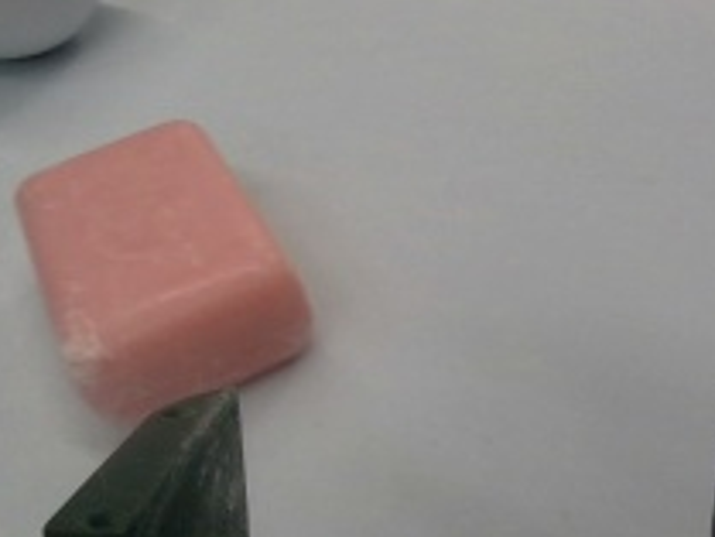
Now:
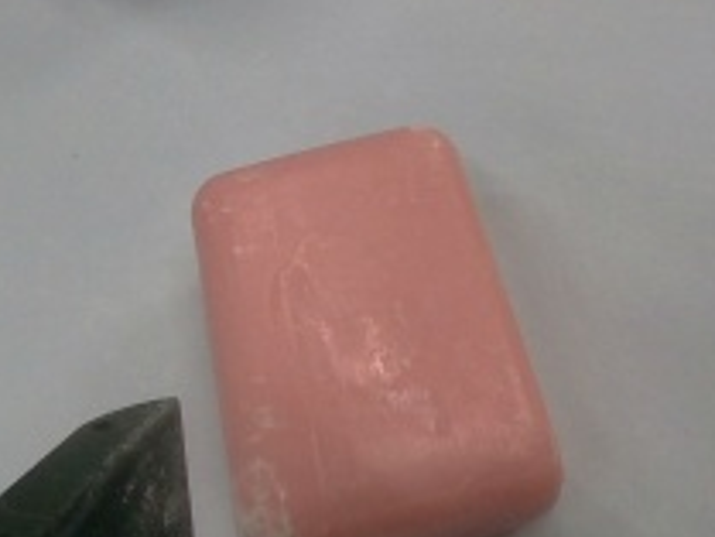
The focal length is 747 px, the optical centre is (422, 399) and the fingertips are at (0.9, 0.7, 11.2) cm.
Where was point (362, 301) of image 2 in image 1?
[142, 215]
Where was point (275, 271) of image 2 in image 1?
[77, 212]
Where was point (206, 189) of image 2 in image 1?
[24, 182]
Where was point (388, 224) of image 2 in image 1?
[157, 172]
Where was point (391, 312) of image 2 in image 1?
[164, 216]
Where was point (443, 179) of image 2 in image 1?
[197, 144]
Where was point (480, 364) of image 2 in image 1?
[230, 228]
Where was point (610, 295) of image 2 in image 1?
[346, 217]
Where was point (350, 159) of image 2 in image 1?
[127, 144]
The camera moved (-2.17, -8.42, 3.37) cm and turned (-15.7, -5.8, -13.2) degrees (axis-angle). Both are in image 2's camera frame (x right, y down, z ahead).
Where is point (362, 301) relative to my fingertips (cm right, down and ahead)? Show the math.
Match in image 1: (142, 215)
Lens distortion: small
Without the rotation = (142, 215) rotated by (15.7, 5.8, 13.2) degrees = (274, -72)
Parallax in y = -72 - 301 = -373 px
Pixels from centre = -72 - 399 = -471 px
Depth = (focal length * move down - pixels from centre * move ahead) / parallax = (747 * (-8.42) - (-471) * 3.37) / (-373) = (-6289.74 - (-1587.27)) / (-373) = -4702.47 / (-373) = 12.6 cm
Right of the camera = (x - centre x) * depth / focal length = (362 - 422) * 12.6 / 747 = -1.0 cm
Down from the camera = (y - centre y) * depth / focal length = (301 - 399) * 12.6 / 747 = -1.7 cm
Offset = (right, down, depth) - fingertips = (-1.0, -1.7, 12.6) - (0.9, 0.7, 11.2) = (-1.9, -2.4, 1.4) cm
Between the fingers? no
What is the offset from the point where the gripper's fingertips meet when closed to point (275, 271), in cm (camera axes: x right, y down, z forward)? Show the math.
Match in image 1: (77, 212)
Lens distortion: small
Without the rotation = (77, 212) rotated by (15.7, 5.8, 13.2) degrees = (207, -89)
Parallax in y = -89 - 271 = -360 px
Pixels from centre = -89 - 399 = -488 px
Depth = (focal length * move down - pixels from centre * move ahead) / parallax = (747 * (-8.42) - (-488) * 3.37) / (-360) = (-6289.74 - (-1644.56)) / (-360) = -4645.18 / (-360) = 12.9 cm
Right of the camera = (x - centre x) * depth / focal length = (275 - 422) * 12.9 / 747 = -2.5 cm
Down from the camera = (y - centre y) * depth / focal length = (271 - 399) * 12.9 / 747 = -2.2 cm
Offset = (right, down, depth) - fingertips = (-2.5, -2.2, 12.9) - (0.9, 0.7, 11.2) = (-3.4, -2.9, 1.7) cm
Between the fingers? no
